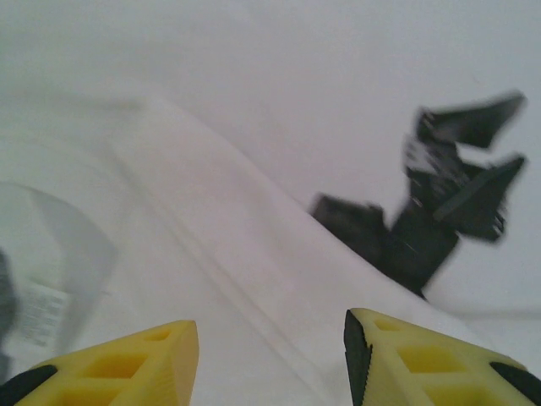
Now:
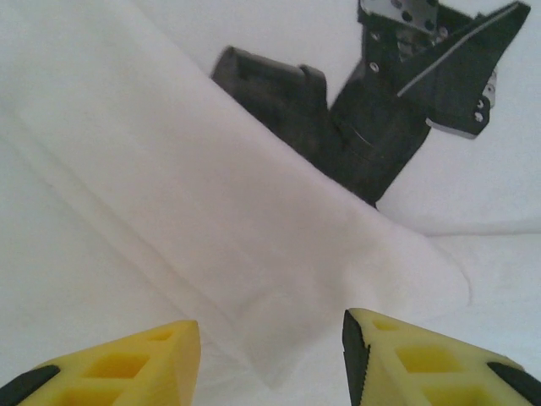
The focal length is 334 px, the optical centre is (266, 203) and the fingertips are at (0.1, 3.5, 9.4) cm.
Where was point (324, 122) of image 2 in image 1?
[383, 238]
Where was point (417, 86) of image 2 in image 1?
[448, 211]
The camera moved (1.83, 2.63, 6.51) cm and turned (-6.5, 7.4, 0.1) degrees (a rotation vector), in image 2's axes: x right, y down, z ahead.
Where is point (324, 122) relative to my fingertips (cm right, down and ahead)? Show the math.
Same point in image 1: (383, 238)
Lens distortion: small
With the camera's turn undone = (383, 238) rotated by (6.5, -7.4, -0.1) degrees = (336, 199)
Disparity in y = 199 - 122 = 77 px
Pixels from centre = 199 - 203 = -4 px
Depth = (focal length · move down - pixels from centre · move ahead) / disparity = (334 · 2.63 - (-4) · 6.51) / 77 = (878.42 - (-26.04)) / 77 = 904.46 / 77 = 11.7 cm
Right of the camera = (x - centre x) · depth / focal length = (324 - 266) · 11.7 / 334 = 2.0 cm
Down from the camera = (y - centre y) · depth / focal length = (122 - 203) · 11.7 / 334 = -2.8 cm
Offset = (right, down, depth) - fingertips = (2.0, -2.8, 11.7) - (0.1, 3.5, 9.4) = (1.9, -6.3, 2.3) cm
If I closed now, would that point be between the fingertips? no
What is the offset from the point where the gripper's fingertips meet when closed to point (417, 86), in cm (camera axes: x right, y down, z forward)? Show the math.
Same point in image 1: (448, 211)
Lens distortion: small
With the camera's turn undone = (448, 211) rotated by (6.5, -7.4, -0.1) degrees = (396, 173)
Disparity in y = 173 - 86 = 87 px
Pixels from centre = 173 - 203 = -30 px
Depth = (focal length · move down - pixels from centre · move ahead) / disparity = (334 · 2.63 - (-30) · 6.51) / 87 = (878.42 - (-195.3)) / 87 = 1073.72 / 87 = 12.3 cm
Right of the camera = (x - centre x) · depth / focal length = (417 - 266) · 12.3 / 334 = 5.6 cm
Down from the camera = (y - centre y) · depth / focal length = (86 - 203) · 12.3 / 334 = -4.3 cm
Offset = (right, down, depth) - fingertips = (5.6, -4.3, 12.3) - (0.1, 3.5, 9.4) = (5.5, -7.8, 2.9) cm
If I closed now, would that point be between the fingertips? no
